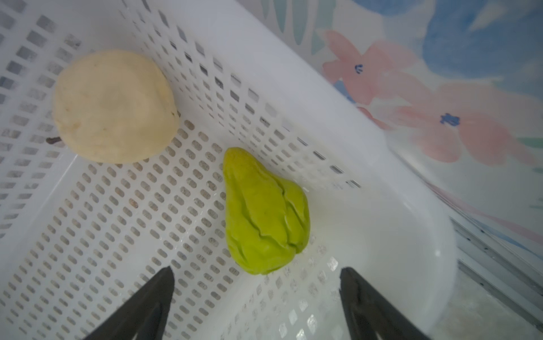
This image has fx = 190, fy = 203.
Which side border of the image, left or right, has more space between it and the cream-yellow pear at 114,105? Right.
To help a person at the camera spot the green pear at 264,212, should I tell them it's right or left of the cream-yellow pear at 114,105? Right.
